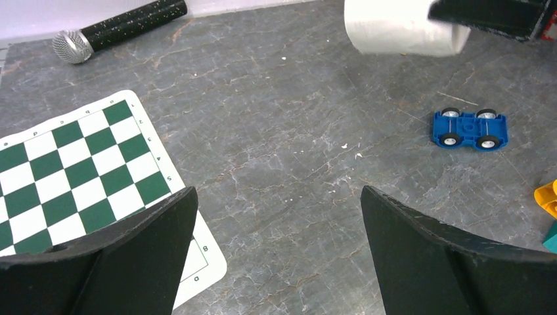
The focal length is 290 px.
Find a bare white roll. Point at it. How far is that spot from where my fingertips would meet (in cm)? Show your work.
Where the fingertips would meet: at (279, 193), depth: about 14.9 cm
Bare white roll: at (389, 26), depth: about 27.6 cm
Ahead = object depth - fingertip depth = 27.6 - 14.9 = 12.7 cm
Right of the fingertips: about 10.6 cm
Down from the fingertips: about -14.7 cm
Total distance = sqrt(ahead^2 + right^2 + down^2) = sqrt(12.7^2 + 10.6^2 + (-14.7)^2) = 22.1 cm
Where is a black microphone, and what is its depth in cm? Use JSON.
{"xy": [76, 44], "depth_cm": 44.9}
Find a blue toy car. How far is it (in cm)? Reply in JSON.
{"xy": [469, 129], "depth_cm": 41.9}
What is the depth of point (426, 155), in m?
0.429
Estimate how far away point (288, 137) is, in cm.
43.2
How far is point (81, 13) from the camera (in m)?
0.523
